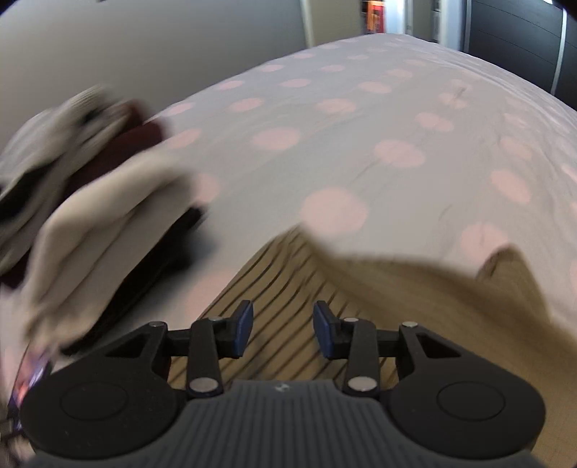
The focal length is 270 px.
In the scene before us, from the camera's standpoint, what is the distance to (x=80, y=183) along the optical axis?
16.3 cm

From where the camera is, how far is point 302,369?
7.35 inches

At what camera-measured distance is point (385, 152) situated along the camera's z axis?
1.176 feet

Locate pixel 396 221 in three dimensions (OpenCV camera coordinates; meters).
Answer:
(0.124, -0.024, 0.283)

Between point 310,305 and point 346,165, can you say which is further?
point 346,165

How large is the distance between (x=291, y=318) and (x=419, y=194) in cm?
22.1

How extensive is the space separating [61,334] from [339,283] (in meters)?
0.246

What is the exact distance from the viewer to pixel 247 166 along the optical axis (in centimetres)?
37.5

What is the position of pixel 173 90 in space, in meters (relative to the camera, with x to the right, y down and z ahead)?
(-0.597, -0.812, 1.188)

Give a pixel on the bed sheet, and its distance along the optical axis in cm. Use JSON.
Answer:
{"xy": [361, 126], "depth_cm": 40.9}

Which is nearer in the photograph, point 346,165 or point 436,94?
point 346,165

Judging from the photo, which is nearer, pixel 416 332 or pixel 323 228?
pixel 416 332

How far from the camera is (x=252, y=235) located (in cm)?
29.6

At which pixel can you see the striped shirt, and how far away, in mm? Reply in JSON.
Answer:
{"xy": [288, 274], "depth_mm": 233}

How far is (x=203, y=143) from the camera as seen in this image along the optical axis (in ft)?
1.445

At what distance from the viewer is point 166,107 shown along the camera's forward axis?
1220 mm

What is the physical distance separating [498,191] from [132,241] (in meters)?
0.448

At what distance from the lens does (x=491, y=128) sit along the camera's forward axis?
0.388 metres

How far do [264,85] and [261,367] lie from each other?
618 millimetres
